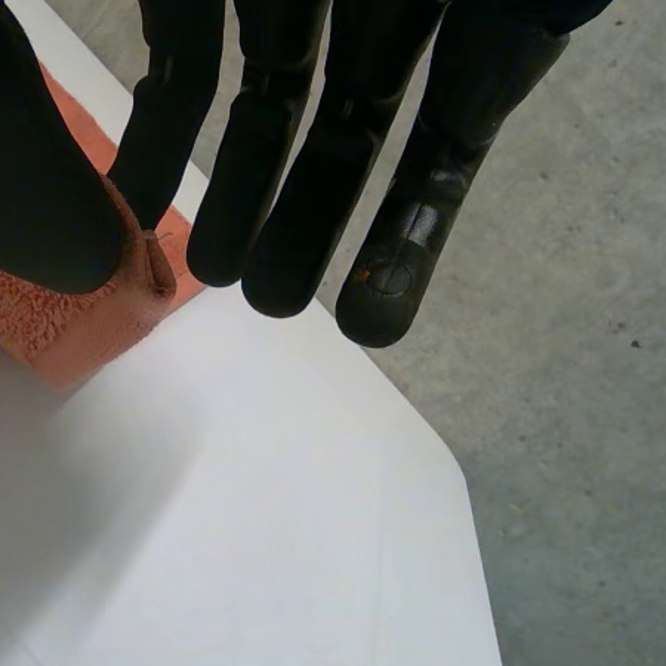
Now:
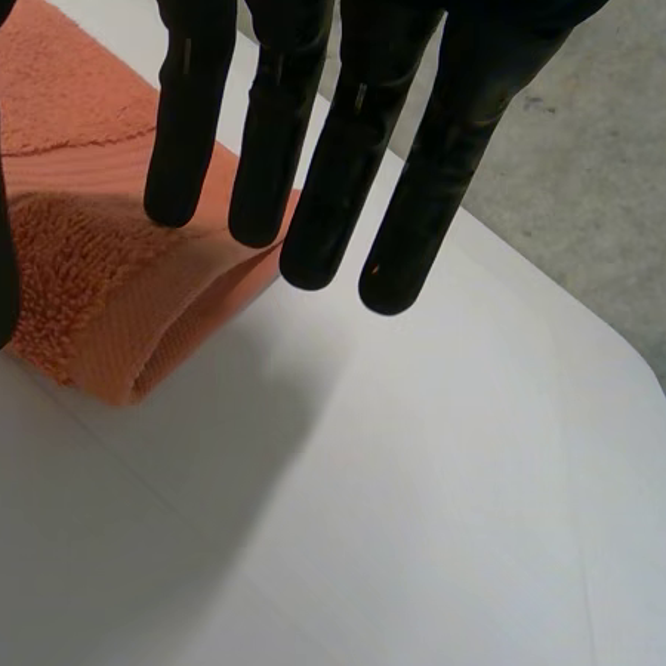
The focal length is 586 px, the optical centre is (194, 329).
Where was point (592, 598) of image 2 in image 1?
out of view
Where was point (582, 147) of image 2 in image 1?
[430, 284]
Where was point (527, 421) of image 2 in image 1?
[351, 548]
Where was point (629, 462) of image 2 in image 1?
[427, 578]
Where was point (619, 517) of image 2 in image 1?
[409, 634]
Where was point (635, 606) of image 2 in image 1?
out of view
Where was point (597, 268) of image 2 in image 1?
[432, 385]
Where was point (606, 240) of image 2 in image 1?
[441, 363]
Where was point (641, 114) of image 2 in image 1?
[475, 267]
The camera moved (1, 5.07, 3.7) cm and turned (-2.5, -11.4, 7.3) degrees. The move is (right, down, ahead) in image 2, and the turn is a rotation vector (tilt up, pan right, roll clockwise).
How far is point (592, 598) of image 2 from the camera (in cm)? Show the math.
Same point in image 1: out of view, so can't triangulate
Estimated depth ≈ 19.6 cm
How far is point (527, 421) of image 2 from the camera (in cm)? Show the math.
Same point in image 1: (351, 548)
Lens distortion: small
With the camera's turn undone = (351, 548) rotated by (2.5, 11.4, -7.3) degrees = (509, 505)
Shift in y = 505 - 421 = 84 px
Pixels from centre = 505 - 329 = 176 px
Depth = (focal length × move down - pixels from centre × move ahead) / shift = (586 × 5.07 - 176 × 3.7) / 84 = (2971.02 - 651.2) / 84 = 2319.82 / 84 = 27.6 cm
